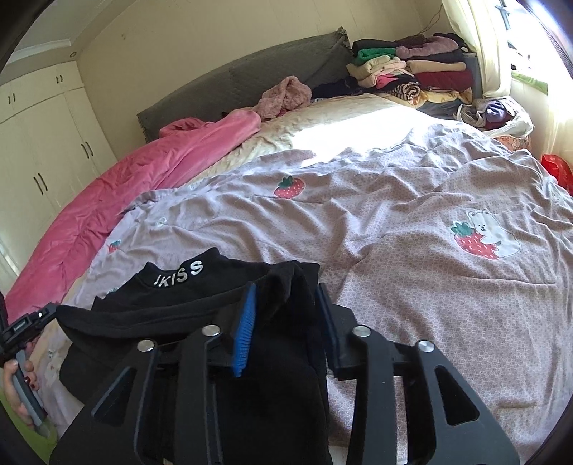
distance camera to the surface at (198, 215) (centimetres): 42.0
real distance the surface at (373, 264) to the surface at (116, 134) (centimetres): 301.0
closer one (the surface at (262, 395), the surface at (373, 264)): surface at (262, 395)
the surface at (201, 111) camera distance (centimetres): 169.0
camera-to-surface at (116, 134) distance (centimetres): 190.1
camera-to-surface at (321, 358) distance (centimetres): 12.2
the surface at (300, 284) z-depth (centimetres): 14.5
